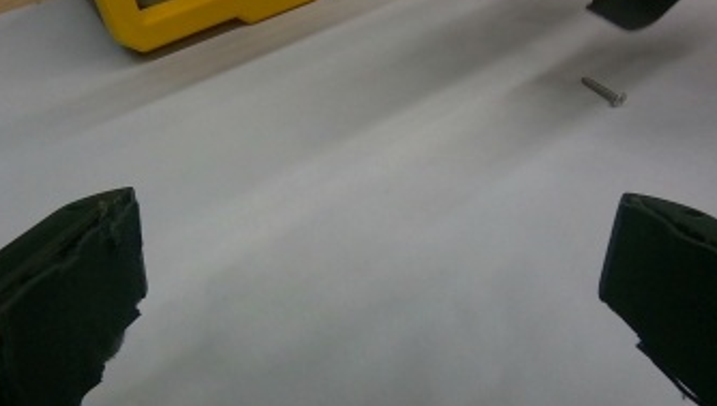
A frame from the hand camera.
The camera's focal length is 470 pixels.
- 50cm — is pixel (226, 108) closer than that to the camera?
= Yes
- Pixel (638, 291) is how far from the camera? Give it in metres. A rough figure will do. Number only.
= 0.07
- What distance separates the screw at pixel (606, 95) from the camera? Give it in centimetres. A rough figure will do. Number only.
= 24
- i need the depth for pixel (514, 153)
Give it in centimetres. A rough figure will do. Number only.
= 21
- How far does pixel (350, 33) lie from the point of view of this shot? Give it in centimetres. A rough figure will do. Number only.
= 27
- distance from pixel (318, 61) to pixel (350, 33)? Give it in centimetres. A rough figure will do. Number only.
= 3
